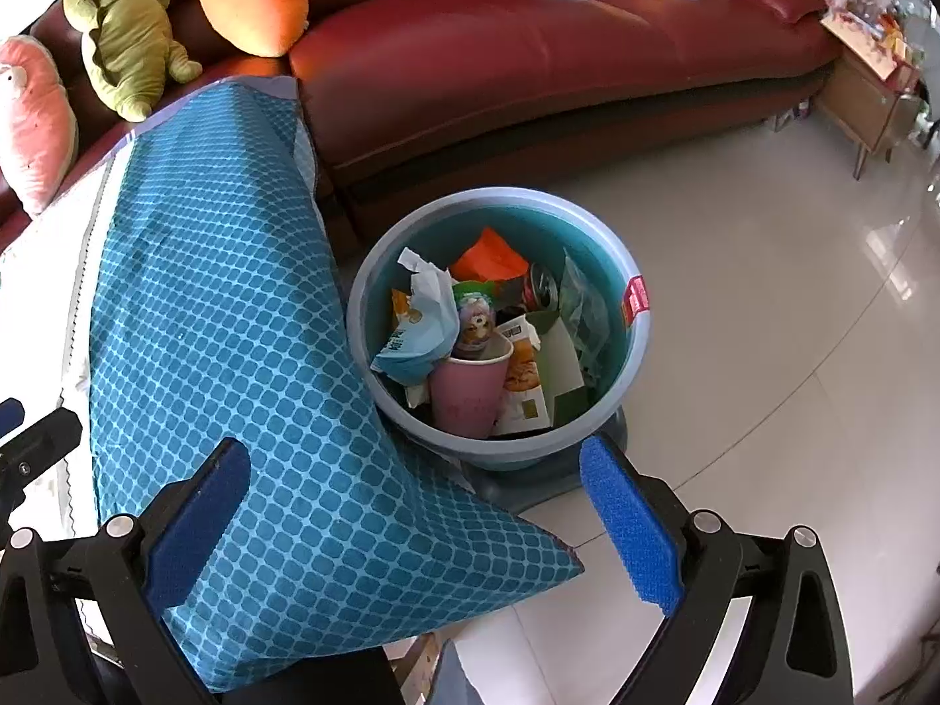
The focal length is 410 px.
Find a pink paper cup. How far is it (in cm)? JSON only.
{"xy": [466, 389], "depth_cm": 31.2}
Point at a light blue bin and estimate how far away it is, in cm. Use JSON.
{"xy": [540, 225], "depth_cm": 34.9}
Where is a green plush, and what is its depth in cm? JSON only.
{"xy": [131, 48], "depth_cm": 54.7}
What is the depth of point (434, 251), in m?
0.377
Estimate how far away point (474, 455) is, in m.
0.247
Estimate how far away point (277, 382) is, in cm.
22.7
